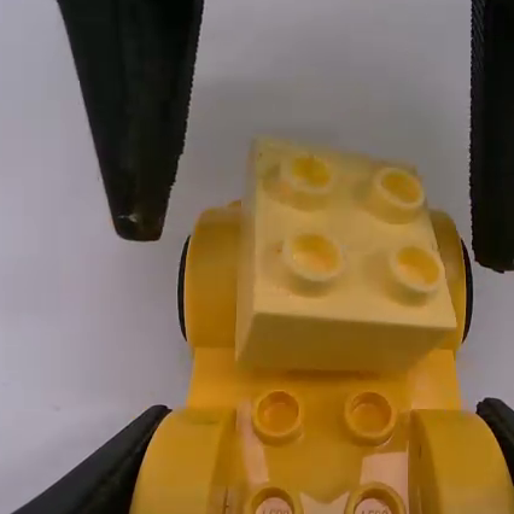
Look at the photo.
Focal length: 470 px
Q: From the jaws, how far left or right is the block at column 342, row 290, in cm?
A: right 0.3 centimeters
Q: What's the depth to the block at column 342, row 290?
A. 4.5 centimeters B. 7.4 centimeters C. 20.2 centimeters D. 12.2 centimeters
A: B
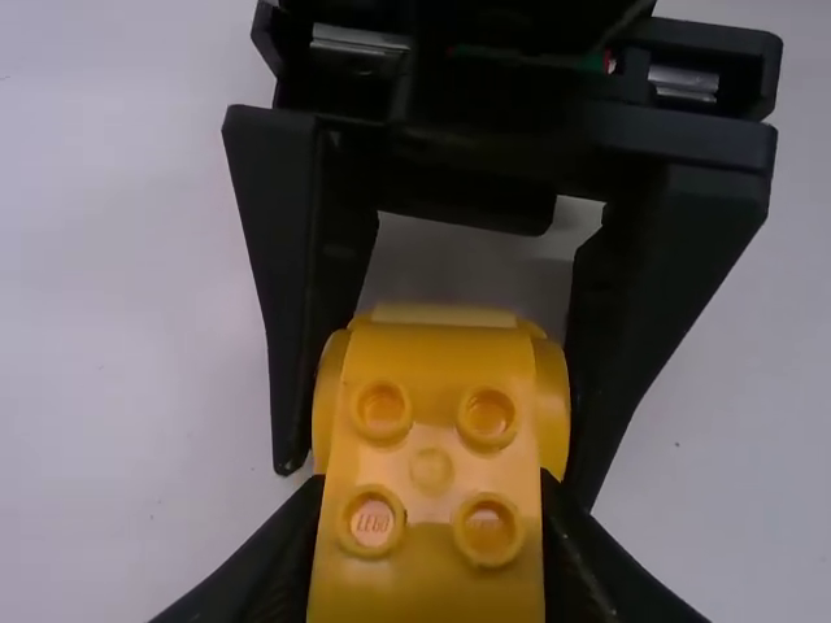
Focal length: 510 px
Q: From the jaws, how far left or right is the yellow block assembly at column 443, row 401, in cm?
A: right 0.2 centimeters
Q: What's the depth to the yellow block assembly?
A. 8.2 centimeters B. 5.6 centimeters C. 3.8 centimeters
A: A
